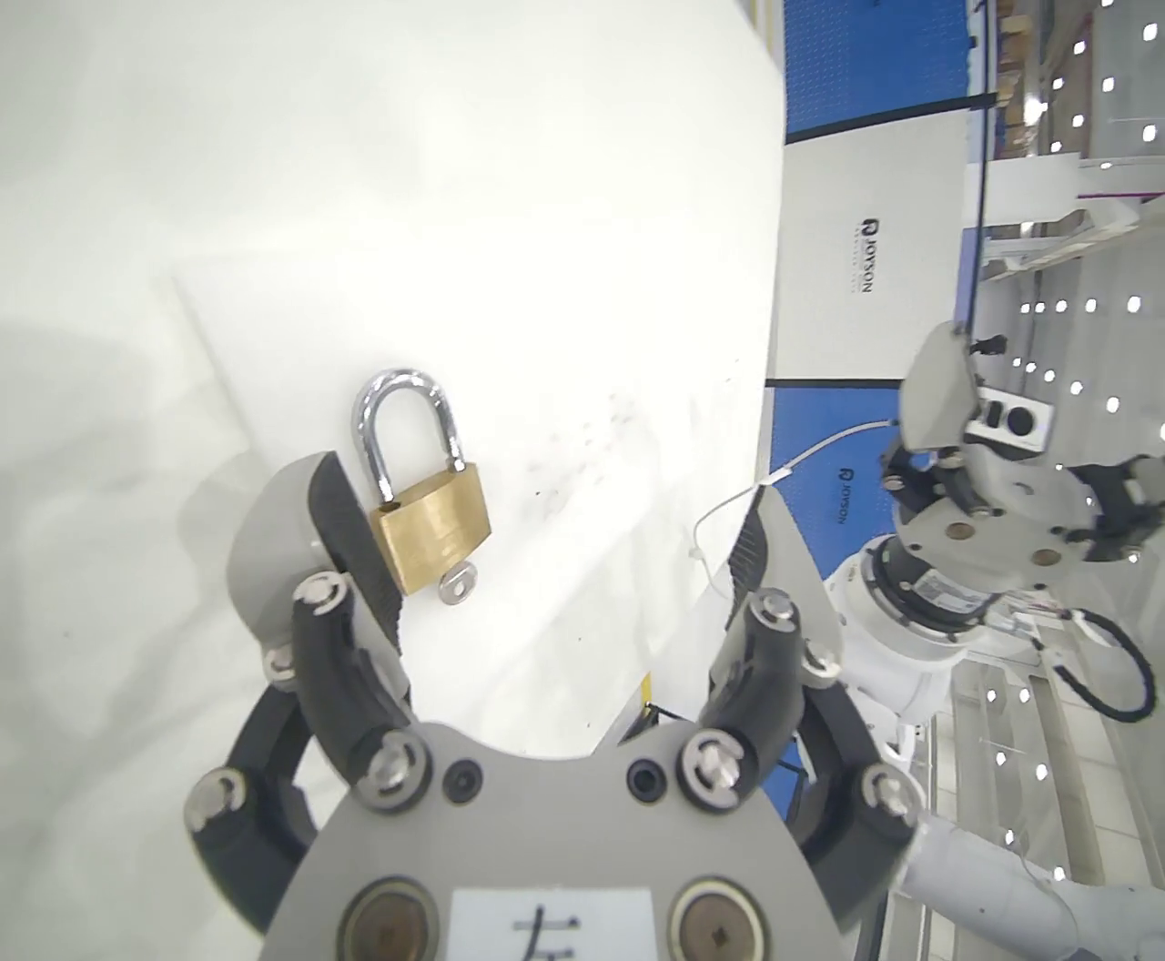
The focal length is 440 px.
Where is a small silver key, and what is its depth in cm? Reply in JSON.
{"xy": [453, 584], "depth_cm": 18.7}
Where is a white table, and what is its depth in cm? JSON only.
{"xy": [453, 183], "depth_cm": 15.7}
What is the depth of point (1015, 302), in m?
3.00
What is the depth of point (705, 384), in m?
0.41
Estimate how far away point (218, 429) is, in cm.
11.4
